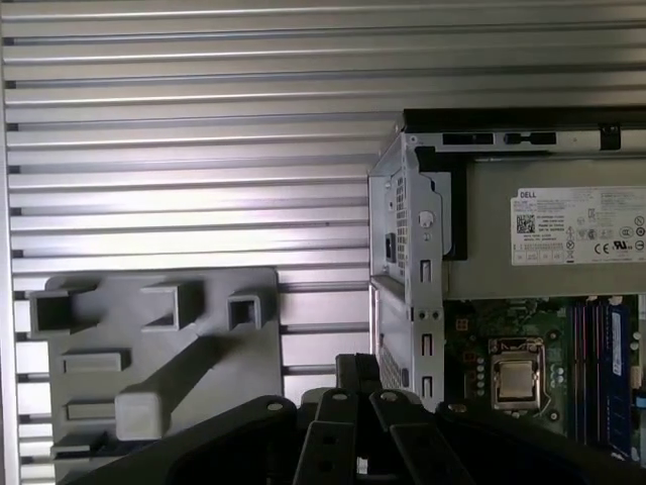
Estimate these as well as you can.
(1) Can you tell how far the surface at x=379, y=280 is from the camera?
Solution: 332 millimeters.
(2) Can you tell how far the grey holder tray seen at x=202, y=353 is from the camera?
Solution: 347 millimeters.
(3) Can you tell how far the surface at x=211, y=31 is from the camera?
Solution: 369 millimeters.
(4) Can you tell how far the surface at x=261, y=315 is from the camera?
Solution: 342 millimeters.
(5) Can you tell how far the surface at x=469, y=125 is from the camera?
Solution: 208 millimeters.
